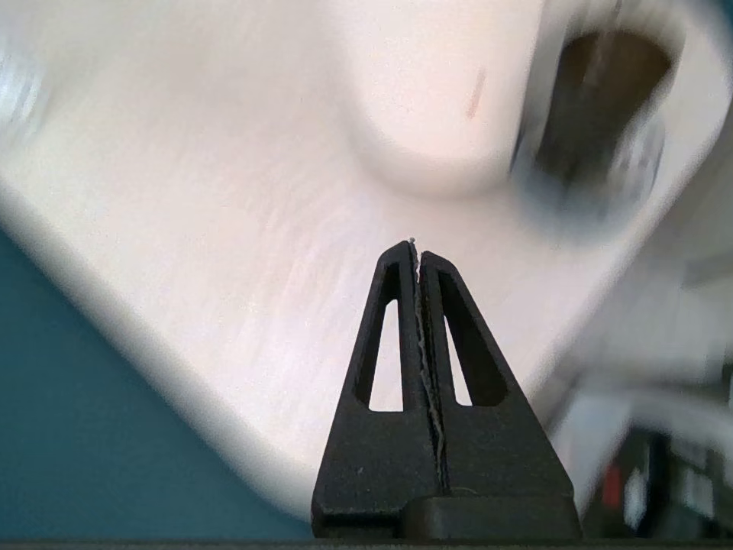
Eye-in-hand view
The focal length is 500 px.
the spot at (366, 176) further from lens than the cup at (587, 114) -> yep
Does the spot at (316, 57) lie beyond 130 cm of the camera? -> nope
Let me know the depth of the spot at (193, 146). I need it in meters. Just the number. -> 0.563
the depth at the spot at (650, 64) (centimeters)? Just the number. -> 32.9
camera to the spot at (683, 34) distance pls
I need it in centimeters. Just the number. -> 51.7
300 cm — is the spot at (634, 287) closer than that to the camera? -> yep
